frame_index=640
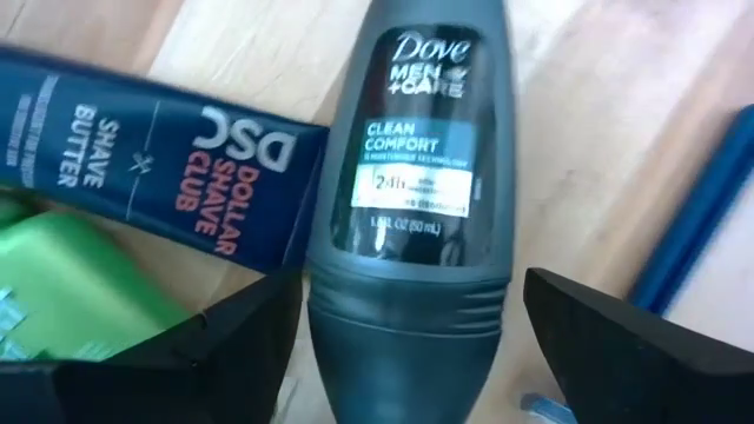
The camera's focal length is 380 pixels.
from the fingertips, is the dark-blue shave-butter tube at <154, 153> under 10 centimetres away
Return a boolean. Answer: true
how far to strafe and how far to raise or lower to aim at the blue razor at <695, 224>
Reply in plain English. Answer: Shift it 8.4 centimetres to the right and 1.4 centimetres up.
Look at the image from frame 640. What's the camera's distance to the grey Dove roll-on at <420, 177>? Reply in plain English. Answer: I'd say 7.9 centimetres.
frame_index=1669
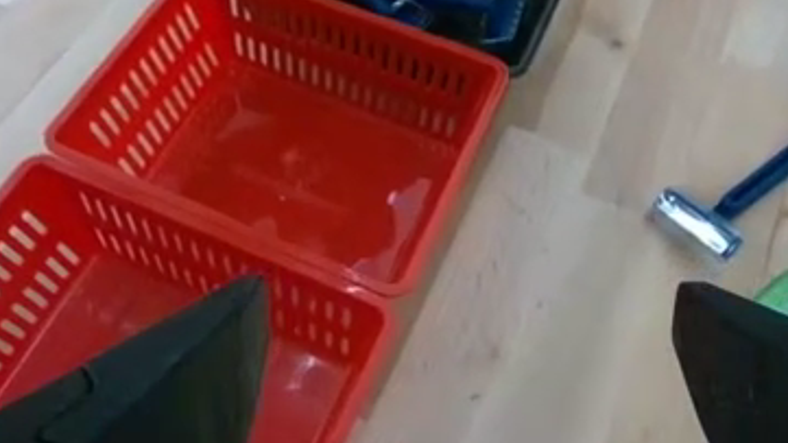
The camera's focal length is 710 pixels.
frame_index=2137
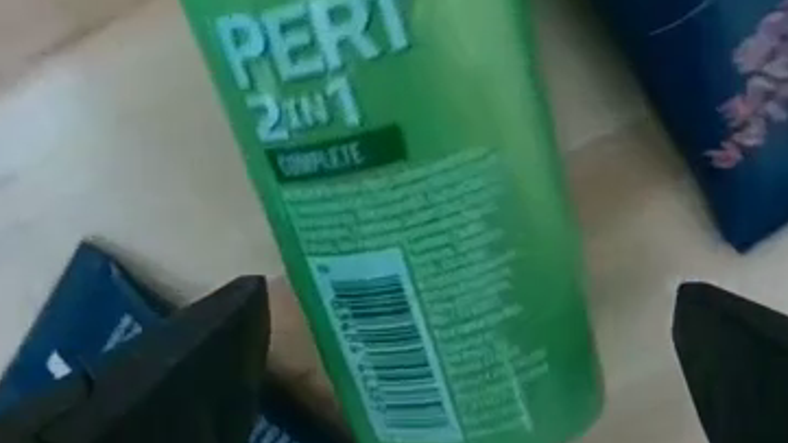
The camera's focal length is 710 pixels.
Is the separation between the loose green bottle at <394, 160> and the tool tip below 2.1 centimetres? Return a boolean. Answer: false
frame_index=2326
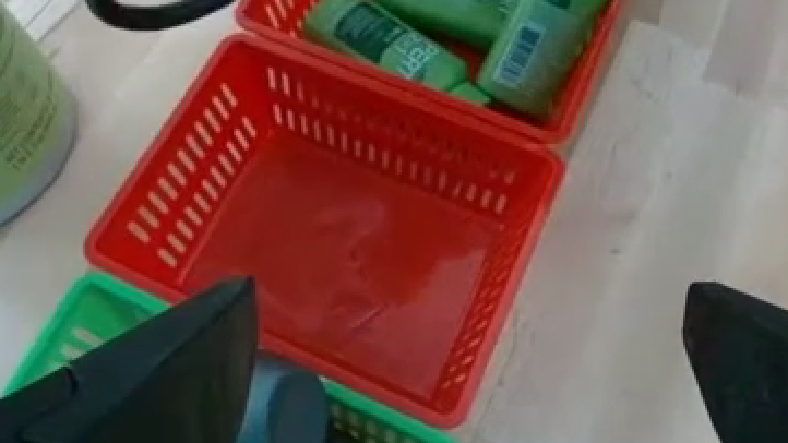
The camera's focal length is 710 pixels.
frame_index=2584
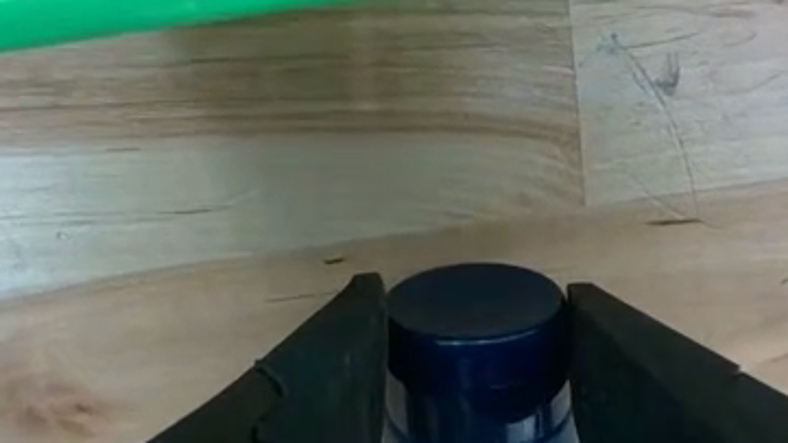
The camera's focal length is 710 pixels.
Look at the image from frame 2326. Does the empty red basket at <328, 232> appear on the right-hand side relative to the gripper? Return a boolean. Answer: false
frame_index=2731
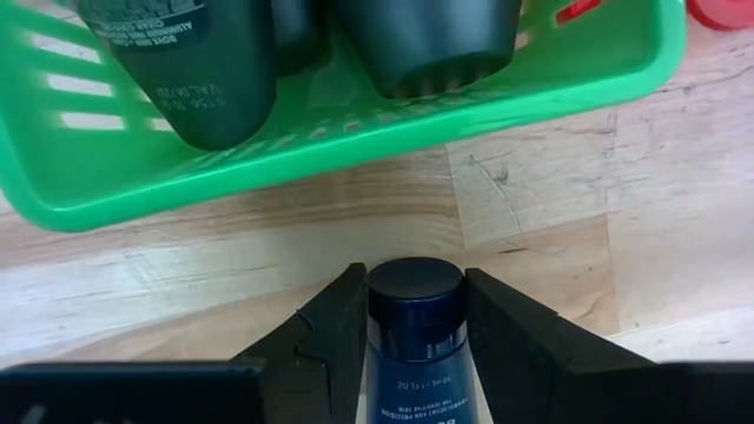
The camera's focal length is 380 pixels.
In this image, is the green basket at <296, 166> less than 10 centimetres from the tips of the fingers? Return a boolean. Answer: true
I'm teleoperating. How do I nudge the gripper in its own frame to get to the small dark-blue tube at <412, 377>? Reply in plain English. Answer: It needs 0.1 centimetres to the left, 2.1 centimetres down and 1.5 centimetres back.
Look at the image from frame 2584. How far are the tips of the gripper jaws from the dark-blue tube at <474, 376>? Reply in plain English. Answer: Estimated at 1.2 centimetres.
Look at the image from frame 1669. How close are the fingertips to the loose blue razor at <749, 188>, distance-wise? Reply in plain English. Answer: It measures 26.0 centimetres.
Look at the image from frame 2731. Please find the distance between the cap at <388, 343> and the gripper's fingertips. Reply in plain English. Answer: 1.9 centimetres from the fingertips.
